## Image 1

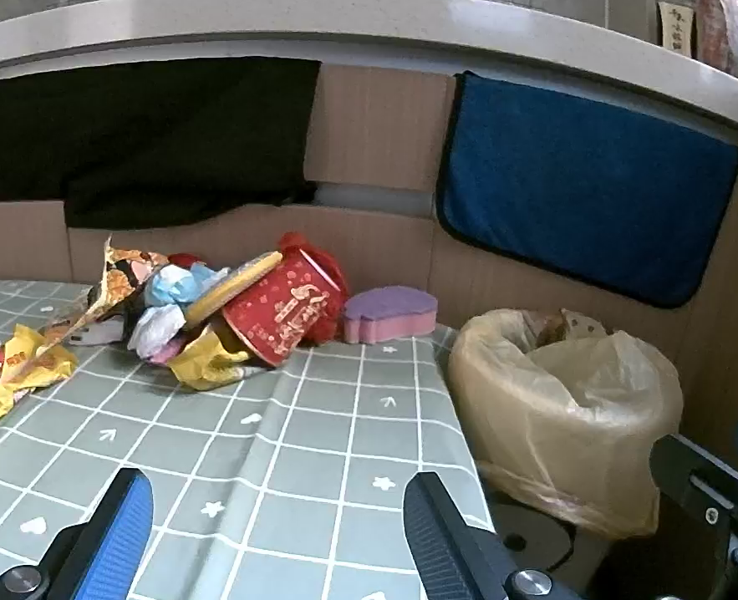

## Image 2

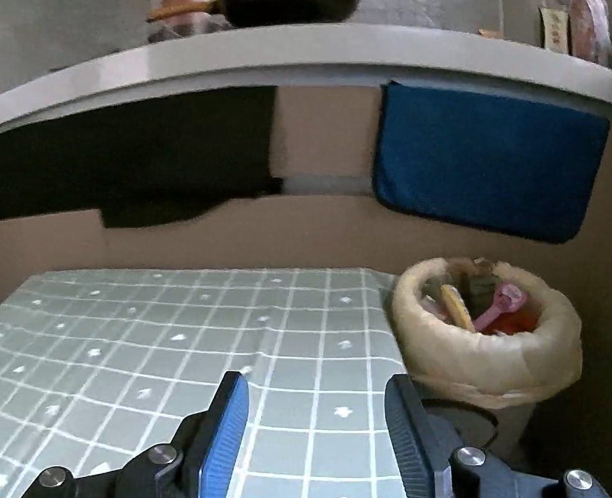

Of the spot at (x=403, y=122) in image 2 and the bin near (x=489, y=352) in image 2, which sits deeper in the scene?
The spot at (x=403, y=122) in image 2.

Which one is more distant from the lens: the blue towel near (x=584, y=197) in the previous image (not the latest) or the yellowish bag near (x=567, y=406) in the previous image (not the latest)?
The blue towel.

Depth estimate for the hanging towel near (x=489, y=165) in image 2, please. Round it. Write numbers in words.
Forty-nine centimetres.

